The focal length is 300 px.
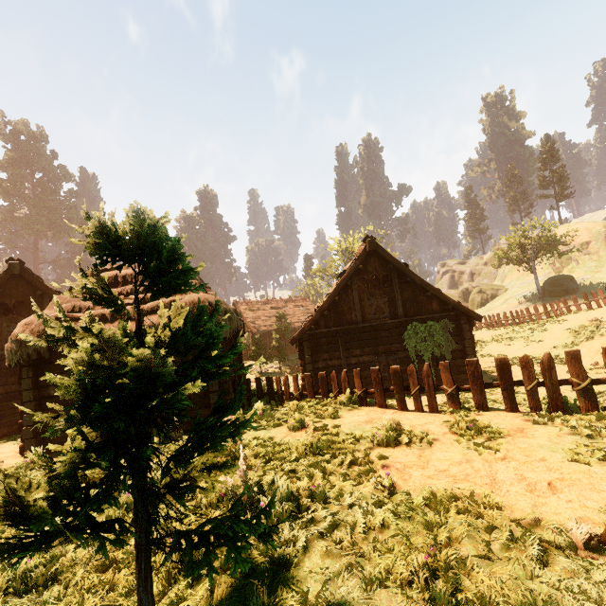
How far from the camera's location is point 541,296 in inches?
1473

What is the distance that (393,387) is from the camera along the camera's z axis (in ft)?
27.5

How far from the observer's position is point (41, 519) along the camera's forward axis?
1661mm

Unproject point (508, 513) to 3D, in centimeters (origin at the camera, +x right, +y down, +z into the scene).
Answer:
(242, 248, 356)

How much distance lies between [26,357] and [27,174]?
8536cm

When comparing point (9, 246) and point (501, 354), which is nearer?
point (501, 354)

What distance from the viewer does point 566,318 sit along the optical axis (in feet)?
67.9

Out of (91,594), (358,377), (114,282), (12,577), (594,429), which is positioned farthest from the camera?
(114,282)

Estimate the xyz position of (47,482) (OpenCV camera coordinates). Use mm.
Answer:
(-1475, 1037, 1751)

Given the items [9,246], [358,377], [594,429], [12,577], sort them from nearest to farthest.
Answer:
[12,577] → [594,429] → [358,377] → [9,246]

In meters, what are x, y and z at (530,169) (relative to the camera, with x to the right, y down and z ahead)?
(54.07, -31.59, 71.94)

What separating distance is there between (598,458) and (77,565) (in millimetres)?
6868

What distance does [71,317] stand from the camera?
9922 millimetres

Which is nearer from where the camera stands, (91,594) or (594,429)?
(91,594)

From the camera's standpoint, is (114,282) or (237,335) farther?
(237,335)

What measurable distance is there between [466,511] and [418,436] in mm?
2208

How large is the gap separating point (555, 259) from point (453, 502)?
5900cm

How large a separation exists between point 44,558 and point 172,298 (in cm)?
736

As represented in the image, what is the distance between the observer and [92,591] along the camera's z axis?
3.06m

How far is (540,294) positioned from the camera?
37469 mm

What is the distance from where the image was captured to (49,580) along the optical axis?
335 cm

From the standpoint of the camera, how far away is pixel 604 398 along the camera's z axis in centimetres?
1049

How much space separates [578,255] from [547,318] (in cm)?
3333
